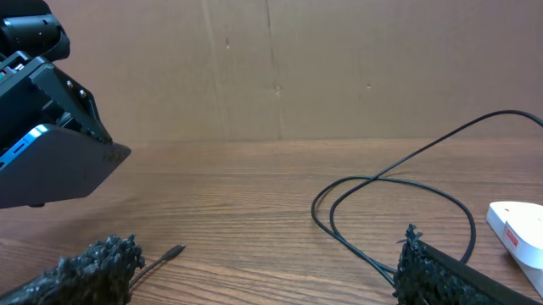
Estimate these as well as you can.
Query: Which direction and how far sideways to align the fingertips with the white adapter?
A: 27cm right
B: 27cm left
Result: A
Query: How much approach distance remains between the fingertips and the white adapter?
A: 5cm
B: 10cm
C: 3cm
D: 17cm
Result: D
